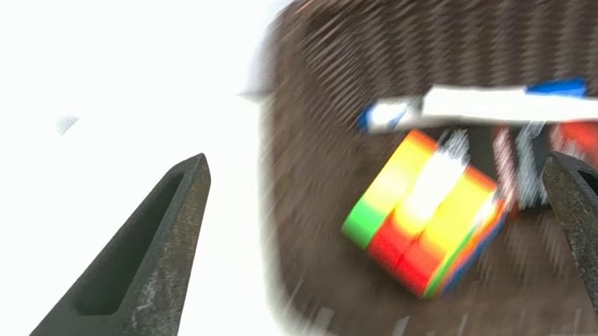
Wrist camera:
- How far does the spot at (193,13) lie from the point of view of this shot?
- It's roughly 0.31m from the lens.
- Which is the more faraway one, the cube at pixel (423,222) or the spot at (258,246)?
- The spot at (258,246), it's more distant.
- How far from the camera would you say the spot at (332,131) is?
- 0.29m or so.
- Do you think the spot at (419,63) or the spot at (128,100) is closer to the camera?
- The spot at (419,63) is the nearer one.
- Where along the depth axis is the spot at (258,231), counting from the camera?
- 0.33m, roughly.
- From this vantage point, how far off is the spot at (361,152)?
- Roughly 0.32m.
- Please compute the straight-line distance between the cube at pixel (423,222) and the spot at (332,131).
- Around 0.08m, point to point.
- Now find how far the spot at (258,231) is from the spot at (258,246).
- I'd say 0.01m.
